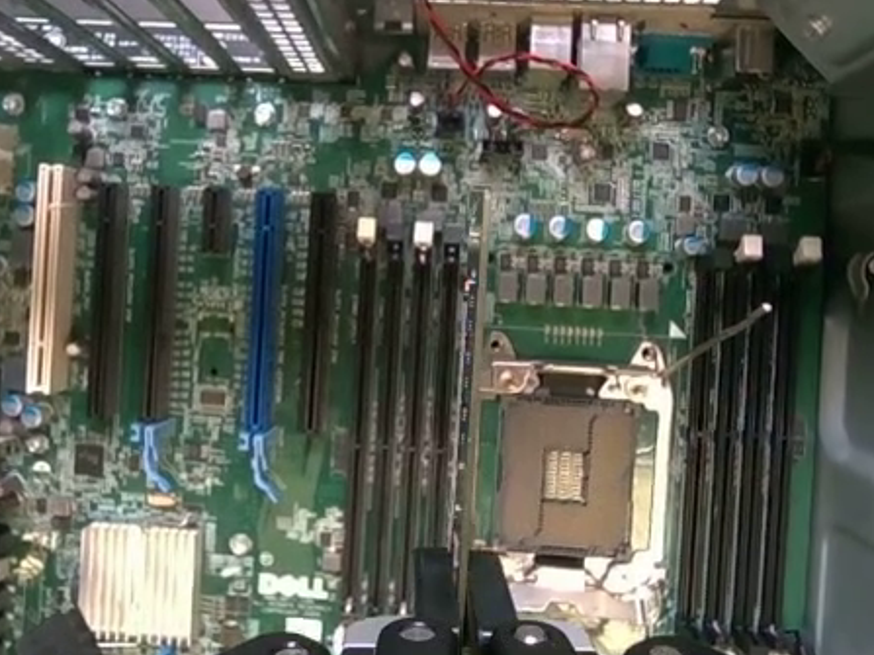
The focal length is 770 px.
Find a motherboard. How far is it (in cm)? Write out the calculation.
Position in the image: (204, 393)
Opposite edges: (0, 408), (817, 354)
Apparent size = sqrt((817 - 0)^2 + (408 - 354)^2) = 819 px
True size ≈ 30.9 cm
Depth = focal length * true size / apparent size = 770 * 30.9 / 819 = 29.1 cm
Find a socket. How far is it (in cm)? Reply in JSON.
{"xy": [573, 460], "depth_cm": 28.8}
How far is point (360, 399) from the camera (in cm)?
29.1
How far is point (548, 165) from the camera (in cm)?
29.1
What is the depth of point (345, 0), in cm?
25.2
